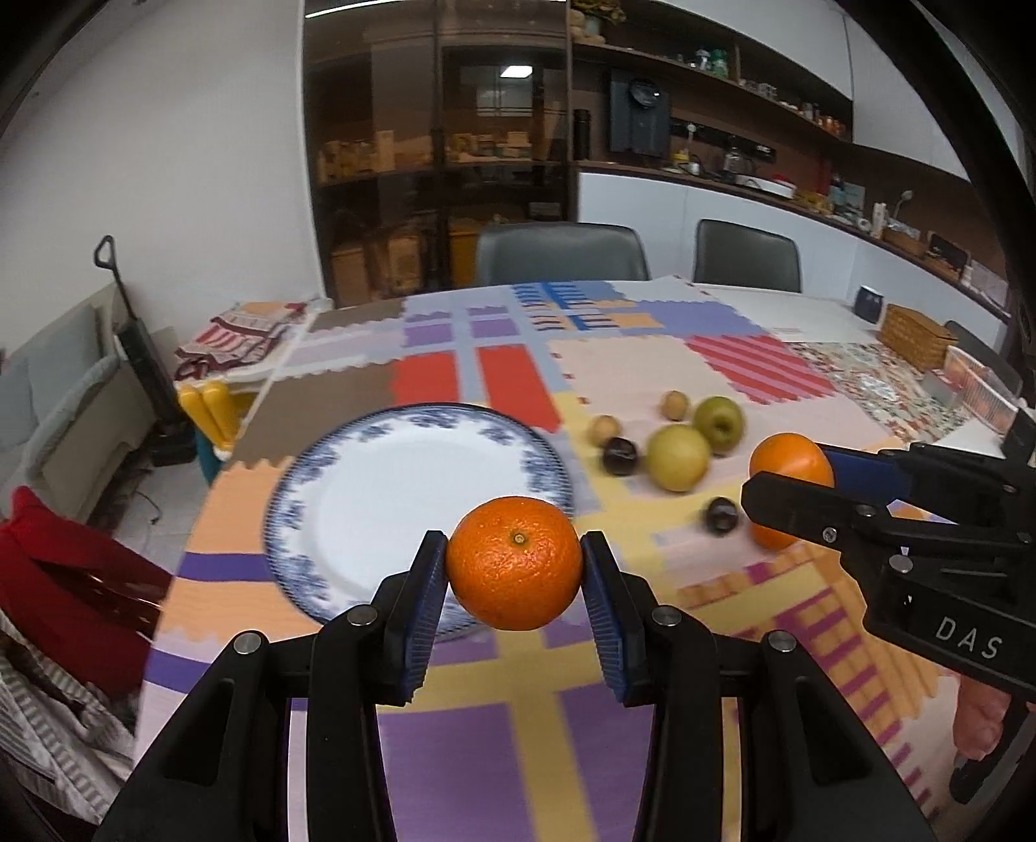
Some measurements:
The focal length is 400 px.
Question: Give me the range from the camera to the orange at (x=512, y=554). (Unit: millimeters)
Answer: About 100 mm from the camera.

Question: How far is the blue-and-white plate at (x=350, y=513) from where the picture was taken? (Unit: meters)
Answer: Looks like 0.263 m.

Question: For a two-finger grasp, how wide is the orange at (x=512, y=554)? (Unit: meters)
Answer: It's about 0.038 m across.

